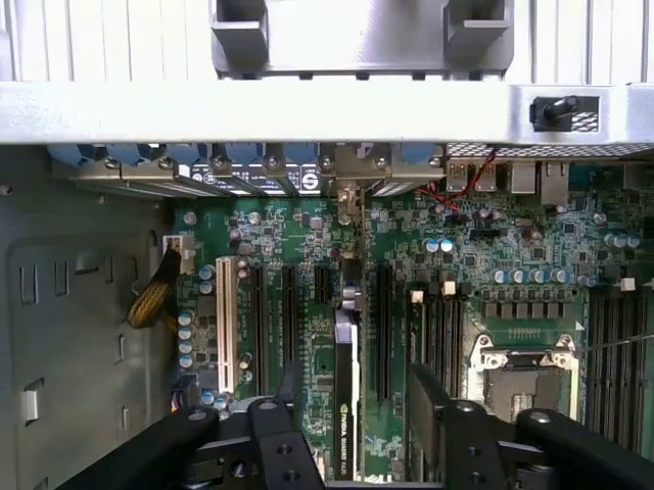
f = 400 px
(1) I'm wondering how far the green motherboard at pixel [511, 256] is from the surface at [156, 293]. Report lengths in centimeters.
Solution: approx 21.7 centimeters
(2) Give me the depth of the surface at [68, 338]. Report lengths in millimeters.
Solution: Maybe 165 millimeters.
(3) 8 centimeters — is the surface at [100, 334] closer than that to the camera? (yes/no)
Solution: No
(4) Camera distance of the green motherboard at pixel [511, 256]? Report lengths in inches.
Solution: Around 10.4 inches.
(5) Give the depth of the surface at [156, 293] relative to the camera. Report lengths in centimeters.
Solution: I'd estimate 19.6 centimeters.
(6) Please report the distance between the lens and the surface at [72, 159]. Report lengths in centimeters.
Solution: It's 14.2 centimeters away.
